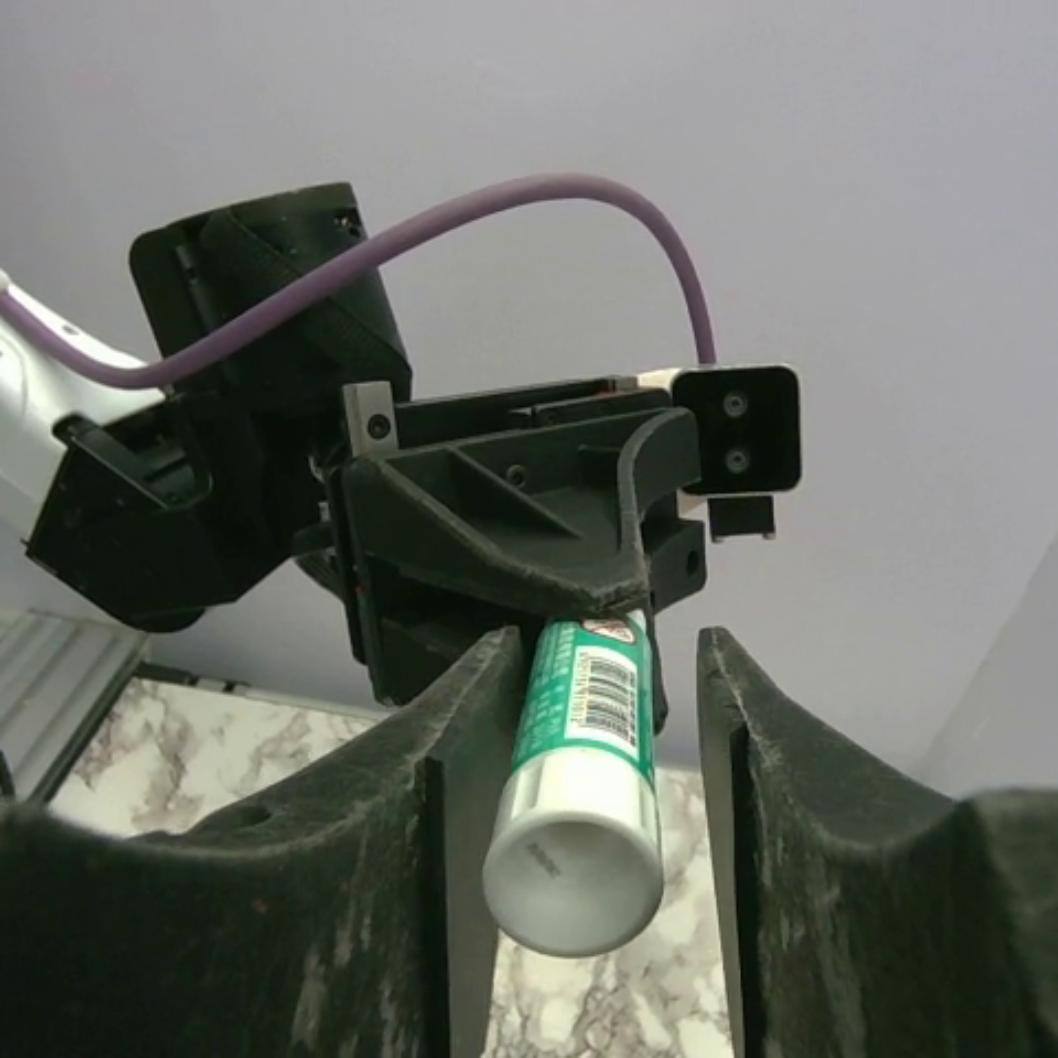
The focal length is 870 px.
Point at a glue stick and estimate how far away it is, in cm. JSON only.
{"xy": [574, 871], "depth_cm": 9.5}
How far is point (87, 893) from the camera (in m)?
0.041
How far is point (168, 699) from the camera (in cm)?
68.6
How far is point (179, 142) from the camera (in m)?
0.556
